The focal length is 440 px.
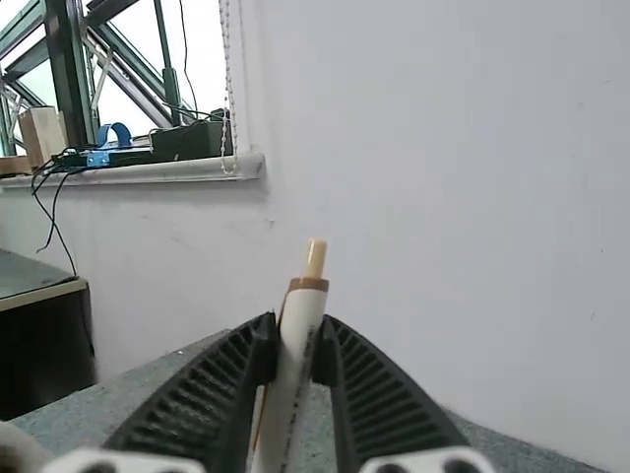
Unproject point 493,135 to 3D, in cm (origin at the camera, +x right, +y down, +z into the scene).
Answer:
(13.5, -8.1, 35.6)

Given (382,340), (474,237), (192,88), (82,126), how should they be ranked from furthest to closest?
(82,126) → (192,88) → (382,340) → (474,237)

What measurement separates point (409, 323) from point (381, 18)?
0.955 feet

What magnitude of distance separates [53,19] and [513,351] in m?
1.186

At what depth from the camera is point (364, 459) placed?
80 millimetres

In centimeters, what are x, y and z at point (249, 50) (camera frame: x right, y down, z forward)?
(-8.9, -22.3, 53.3)

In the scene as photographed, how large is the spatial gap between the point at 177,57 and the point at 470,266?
0.738 m

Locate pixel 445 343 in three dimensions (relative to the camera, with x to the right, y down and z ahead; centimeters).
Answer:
(11.5, 10.1, 42.1)

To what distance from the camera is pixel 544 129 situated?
12.96 inches

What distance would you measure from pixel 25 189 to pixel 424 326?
4.162 feet

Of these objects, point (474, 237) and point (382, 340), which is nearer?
point (474, 237)

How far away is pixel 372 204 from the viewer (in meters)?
0.452

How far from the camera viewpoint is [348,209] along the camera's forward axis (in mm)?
475

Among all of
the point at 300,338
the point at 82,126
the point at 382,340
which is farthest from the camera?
the point at 82,126

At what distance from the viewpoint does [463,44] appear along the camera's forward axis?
360 millimetres

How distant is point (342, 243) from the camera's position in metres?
0.491

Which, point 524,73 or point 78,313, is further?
point 78,313

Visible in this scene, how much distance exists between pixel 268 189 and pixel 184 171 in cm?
16.6

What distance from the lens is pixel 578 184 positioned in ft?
1.051

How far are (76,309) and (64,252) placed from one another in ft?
0.501

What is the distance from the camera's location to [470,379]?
0.408 m

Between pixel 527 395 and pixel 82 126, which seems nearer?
pixel 527 395

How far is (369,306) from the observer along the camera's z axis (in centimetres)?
47.9
